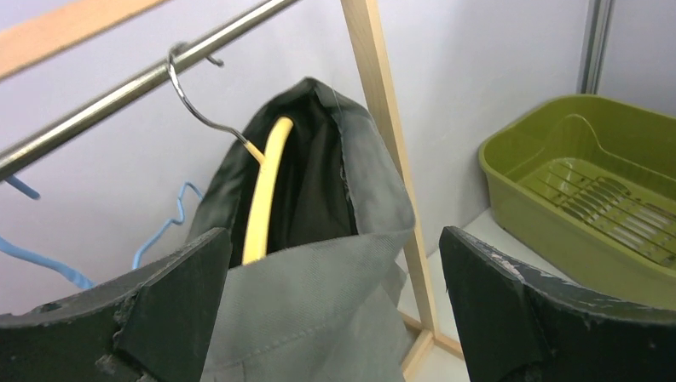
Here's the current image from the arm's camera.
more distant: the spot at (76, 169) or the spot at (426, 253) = the spot at (426, 253)
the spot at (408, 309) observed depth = 0.65 m
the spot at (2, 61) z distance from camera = 0.14 m
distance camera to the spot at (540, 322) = 0.08 m
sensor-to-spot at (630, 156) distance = 0.67 m
